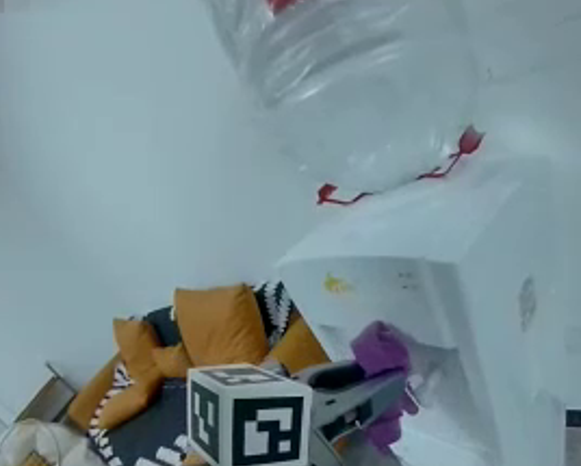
Input: Would you say the cloth near (382, 345) lies more than 23 inches from where the camera is? Yes or no?
Output: No
Input: Camera distance of the point at (213, 128)? Use a full sentence.
Output: The estimated depth of the point at (213, 128) from the camera is 35.8 inches.
Input: dist the point at (113, 298) to the dispenser near (488, 345)? Use a full sentence.
Output: The segment joining the point at (113, 298) and the dispenser near (488, 345) has a length of 83.4 inches.
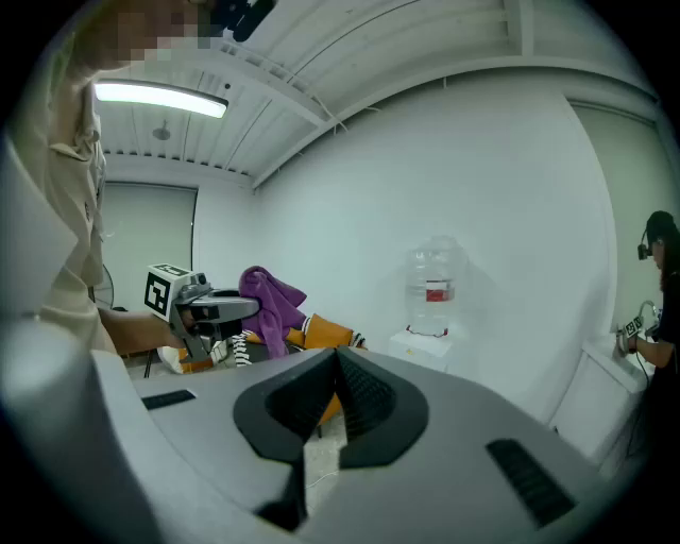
Input: Would you say the bottle near (435, 265) lies more than 20 inches from where the camera is? Yes or no?
Output: Yes
Input: Camera distance of the point at (341, 198)? Use a full sentence.
Output: The estimated depth of the point at (341, 198) from the camera is 57.1 inches.
Input: dist the bottle near (435, 265) to the point at (396, 299)? Use a full sentence.
Output: The segment joining the bottle near (435, 265) and the point at (396, 299) has a length of 19.9 inches.
